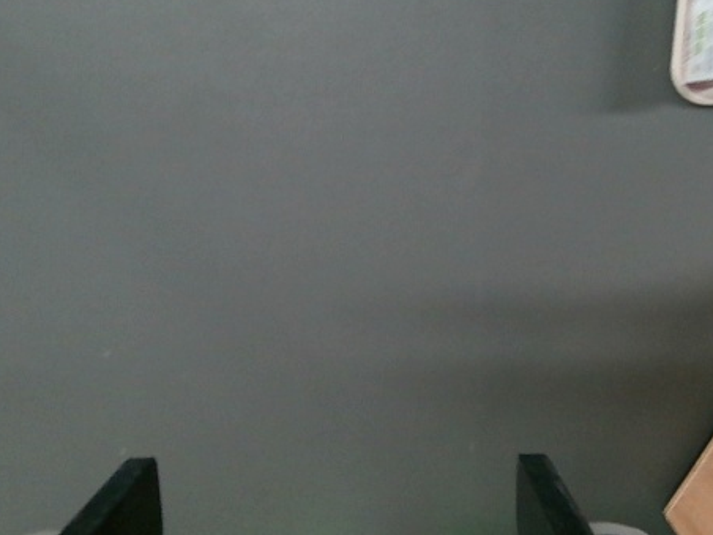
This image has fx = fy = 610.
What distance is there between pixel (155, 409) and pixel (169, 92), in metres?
0.324 m
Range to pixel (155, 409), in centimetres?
65.2 cm
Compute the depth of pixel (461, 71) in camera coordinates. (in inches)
21.5 in
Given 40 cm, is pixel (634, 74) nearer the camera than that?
no
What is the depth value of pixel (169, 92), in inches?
22.4 in
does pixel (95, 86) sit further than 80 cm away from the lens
no
